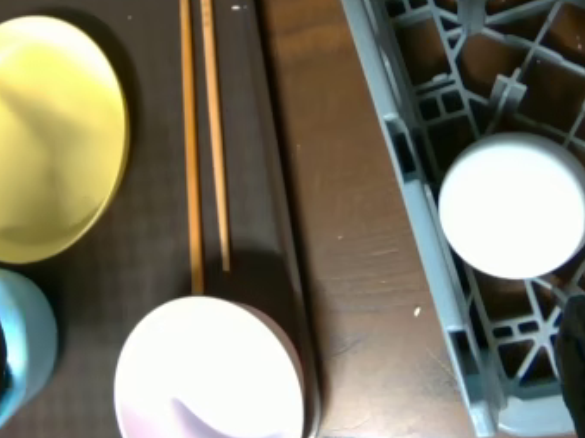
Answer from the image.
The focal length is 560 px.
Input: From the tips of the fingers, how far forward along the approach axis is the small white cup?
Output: 12.3 cm
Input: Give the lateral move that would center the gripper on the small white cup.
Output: right 9.9 cm
